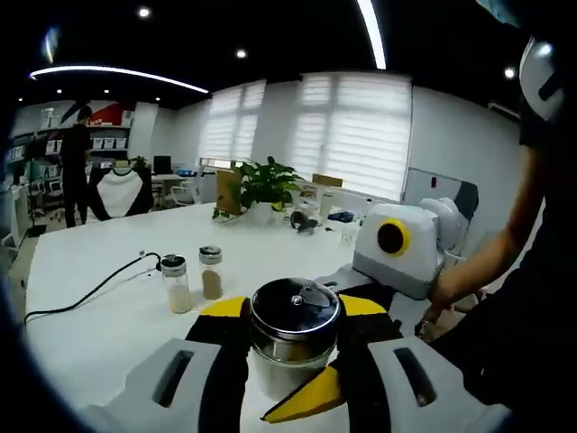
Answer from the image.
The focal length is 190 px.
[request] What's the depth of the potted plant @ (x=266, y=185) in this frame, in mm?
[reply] Depth: 936mm.
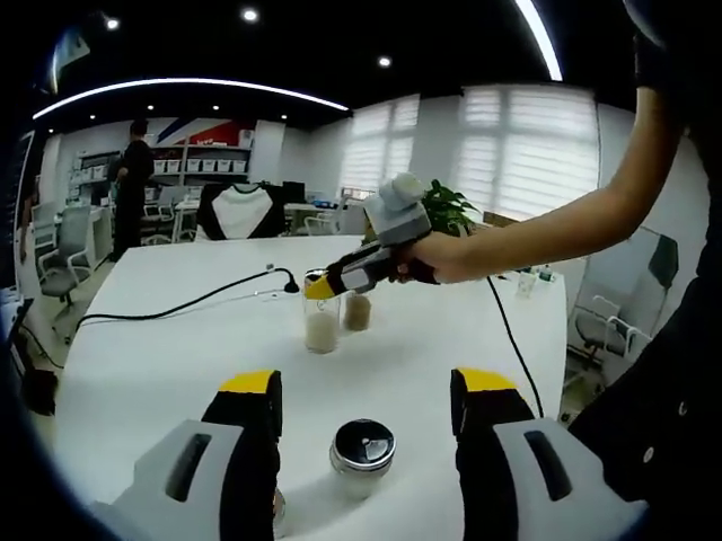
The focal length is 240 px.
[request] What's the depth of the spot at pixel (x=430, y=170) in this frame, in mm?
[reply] Depth: 2842mm.
